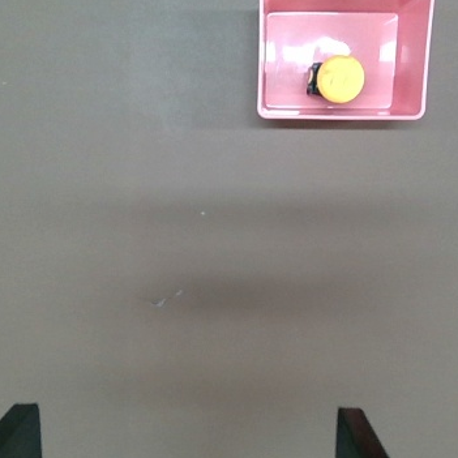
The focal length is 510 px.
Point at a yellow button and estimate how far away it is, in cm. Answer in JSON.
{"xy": [341, 77], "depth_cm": 41.5}
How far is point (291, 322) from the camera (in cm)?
55.5
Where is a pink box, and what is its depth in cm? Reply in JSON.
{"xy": [375, 22], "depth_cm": 48.2}
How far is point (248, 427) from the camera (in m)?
0.586
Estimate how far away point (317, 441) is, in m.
0.589
